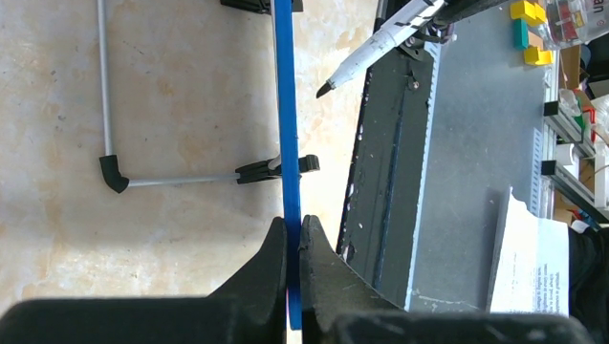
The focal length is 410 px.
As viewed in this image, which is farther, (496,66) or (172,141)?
(496,66)

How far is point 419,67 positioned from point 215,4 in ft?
0.965

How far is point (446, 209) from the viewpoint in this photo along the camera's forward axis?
55.0cm

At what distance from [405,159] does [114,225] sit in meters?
0.337

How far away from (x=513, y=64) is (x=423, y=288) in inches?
18.65

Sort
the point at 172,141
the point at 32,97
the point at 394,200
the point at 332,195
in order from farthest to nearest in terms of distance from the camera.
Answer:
1. the point at 394,200
2. the point at 332,195
3. the point at 172,141
4. the point at 32,97

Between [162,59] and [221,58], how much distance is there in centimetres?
5.1

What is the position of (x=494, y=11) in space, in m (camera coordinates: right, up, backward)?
(0.323, 0.272, -0.703)

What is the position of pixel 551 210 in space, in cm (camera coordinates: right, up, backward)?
(48.2, -7.6, -81.0)

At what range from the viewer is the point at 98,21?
0.271 m

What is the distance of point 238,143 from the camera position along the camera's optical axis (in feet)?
1.115

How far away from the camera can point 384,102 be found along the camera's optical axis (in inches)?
18.75

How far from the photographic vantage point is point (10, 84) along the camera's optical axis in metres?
0.235

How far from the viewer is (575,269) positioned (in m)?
1.024

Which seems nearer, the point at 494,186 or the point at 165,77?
the point at 165,77

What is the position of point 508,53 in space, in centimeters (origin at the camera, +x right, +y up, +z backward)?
(35.8, 20.8, -72.9)

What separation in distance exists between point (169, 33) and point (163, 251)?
16.0 cm

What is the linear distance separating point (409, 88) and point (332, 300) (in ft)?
1.528

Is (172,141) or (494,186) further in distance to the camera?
(494,186)

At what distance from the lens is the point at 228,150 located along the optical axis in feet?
1.092

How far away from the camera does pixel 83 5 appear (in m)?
0.265

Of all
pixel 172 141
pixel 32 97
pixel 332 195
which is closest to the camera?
pixel 32 97

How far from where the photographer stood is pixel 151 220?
0.939ft
